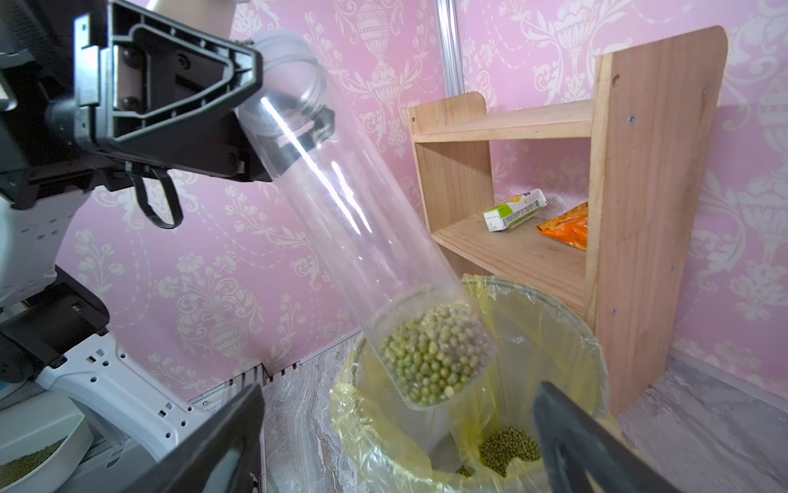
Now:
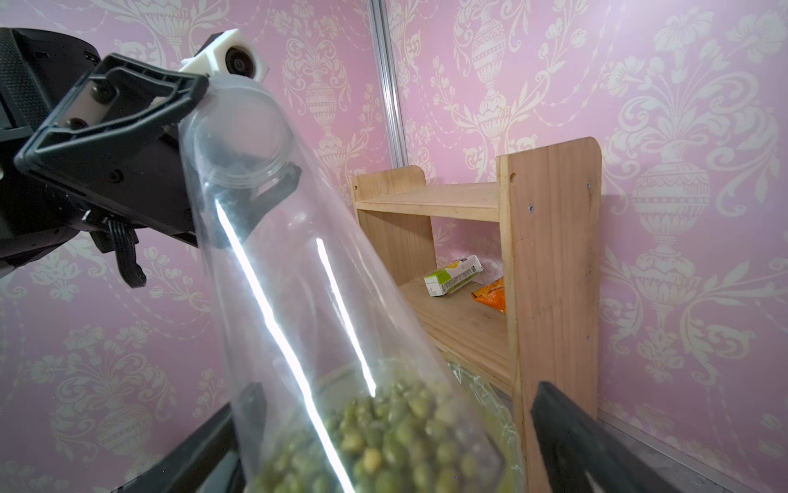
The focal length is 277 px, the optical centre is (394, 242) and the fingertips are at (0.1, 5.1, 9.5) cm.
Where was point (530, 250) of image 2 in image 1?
[623, 168]
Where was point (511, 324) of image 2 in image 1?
[592, 248]
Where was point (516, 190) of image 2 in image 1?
[617, 96]
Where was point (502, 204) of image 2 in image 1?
[598, 115]
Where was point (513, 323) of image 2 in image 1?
[595, 248]
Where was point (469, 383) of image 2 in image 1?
[543, 304]
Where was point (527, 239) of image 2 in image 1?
[622, 156]
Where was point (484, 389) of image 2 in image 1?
[561, 308]
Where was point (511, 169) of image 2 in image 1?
[615, 70]
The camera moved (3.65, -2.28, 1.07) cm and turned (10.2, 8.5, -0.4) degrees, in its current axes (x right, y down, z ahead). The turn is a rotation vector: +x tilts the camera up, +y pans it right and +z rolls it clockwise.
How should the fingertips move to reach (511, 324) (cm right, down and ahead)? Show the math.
Match in image 1: (592, 248)
Lens distortion: small, but non-square pixels can throw off triangulation
Depth by eye ≈ 31.8 cm
Right of the camera ≈ 13.5 cm
Down from the camera ≈ 8.8 cm
Offset = (right, down, depth) - fingertips = (13.5, 8.8, 31.8) - (0.1, 5.1, 9.5) = (13.4, 3.7, 22.3) cm
Is that point where the fingertips would close? no
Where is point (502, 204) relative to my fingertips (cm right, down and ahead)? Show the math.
Match in image 1: (598, 115)
Lens distortion: small
With the camera's turn undone = (598, 115) rotated by (-10.2, -8.5, 0.4) degrees = (532, 180)
Parallax in x = 532 - 502 = 30 px
Pixels from centre = 532 - 394 = 138 px
Depth = (focal length · move right - pixels from centre · move ahead) / parallax = (277 · 3.65 - 138 · 1.07) / 30 = (1011.05 - 147.66) / 30 = 863.39 / 30 = 28.8 cm
Right of the camera ≈ 11.3 cm
Down from the camera ≈ -3.6 cm
Offset = (right, down, depth) - fingertips = (11.3, -3.6, 28.8) - (0.1, 5.1, 9.5) = (11.2, -8.7, 19.3) cm
Is that point where the fingertips would close? no
